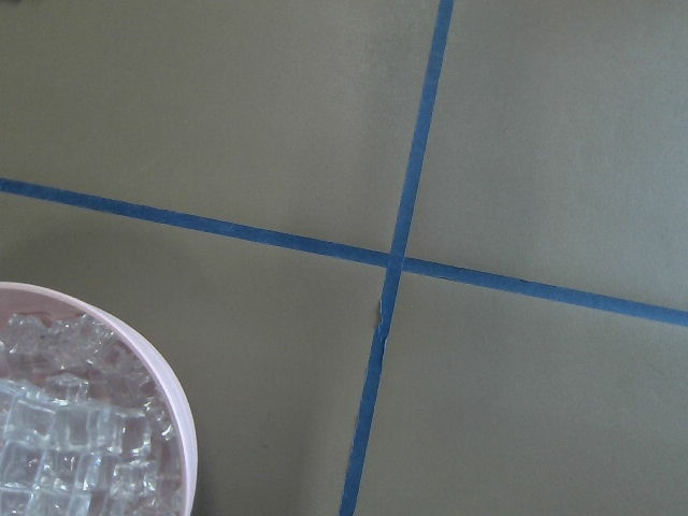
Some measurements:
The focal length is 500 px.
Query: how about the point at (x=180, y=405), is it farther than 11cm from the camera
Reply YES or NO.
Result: YES
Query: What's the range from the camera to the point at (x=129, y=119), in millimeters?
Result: 359mm
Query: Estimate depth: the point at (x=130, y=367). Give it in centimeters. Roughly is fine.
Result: 30cm
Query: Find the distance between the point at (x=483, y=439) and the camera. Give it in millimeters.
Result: 332mm
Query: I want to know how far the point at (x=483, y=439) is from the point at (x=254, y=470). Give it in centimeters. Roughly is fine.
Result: 15cm
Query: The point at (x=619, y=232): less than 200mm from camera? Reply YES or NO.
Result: NO
